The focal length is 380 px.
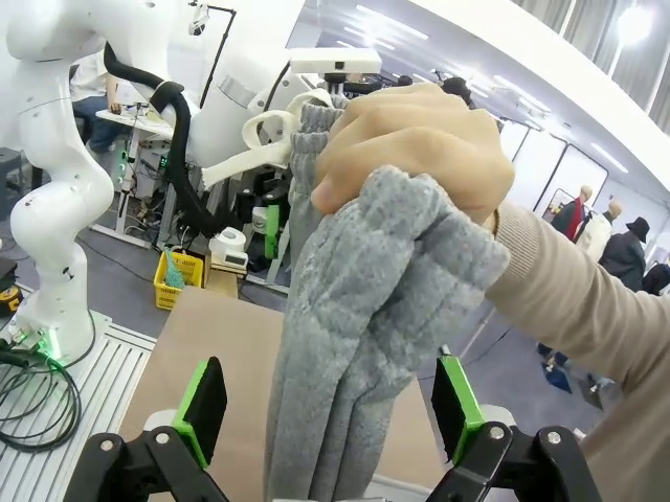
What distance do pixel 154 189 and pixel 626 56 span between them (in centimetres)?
561.8

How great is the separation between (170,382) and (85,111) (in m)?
2.288

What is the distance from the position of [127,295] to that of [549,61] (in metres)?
4.770

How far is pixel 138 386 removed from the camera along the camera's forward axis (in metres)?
0.567

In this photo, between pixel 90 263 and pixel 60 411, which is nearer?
pixel 60 411

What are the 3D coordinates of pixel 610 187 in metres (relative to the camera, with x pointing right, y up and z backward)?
(4.773, 1.283, -5.277)

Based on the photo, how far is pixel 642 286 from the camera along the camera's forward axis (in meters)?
2.609

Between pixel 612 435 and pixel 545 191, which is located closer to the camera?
pixel 612 435

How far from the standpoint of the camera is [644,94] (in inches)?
138.73

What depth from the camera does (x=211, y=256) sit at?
198.4 centimetres

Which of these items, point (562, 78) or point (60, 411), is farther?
point (562, 78)

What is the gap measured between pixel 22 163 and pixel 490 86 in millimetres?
6230

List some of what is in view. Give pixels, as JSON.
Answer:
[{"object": "pants", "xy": [356, 345]}]

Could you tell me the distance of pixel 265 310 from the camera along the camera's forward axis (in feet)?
2.959

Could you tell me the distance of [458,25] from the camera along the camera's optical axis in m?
3.527

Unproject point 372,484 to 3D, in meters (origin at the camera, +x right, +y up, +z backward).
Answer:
(0.064, -0.384, -0.576)

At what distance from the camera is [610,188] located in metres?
5.276

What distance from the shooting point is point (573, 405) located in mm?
2638
